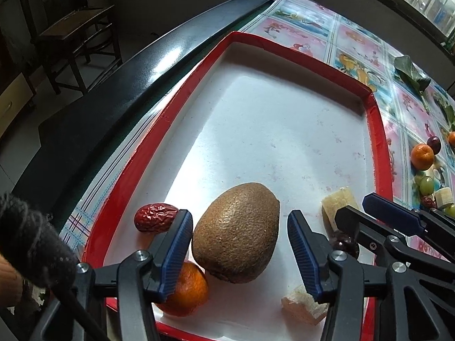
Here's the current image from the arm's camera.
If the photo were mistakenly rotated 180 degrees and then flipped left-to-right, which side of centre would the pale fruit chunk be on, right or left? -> Right
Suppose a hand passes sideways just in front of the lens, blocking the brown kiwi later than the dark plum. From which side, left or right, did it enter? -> Right
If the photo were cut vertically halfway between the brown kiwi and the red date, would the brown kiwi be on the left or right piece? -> Right
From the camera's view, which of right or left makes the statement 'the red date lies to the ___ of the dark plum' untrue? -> Right
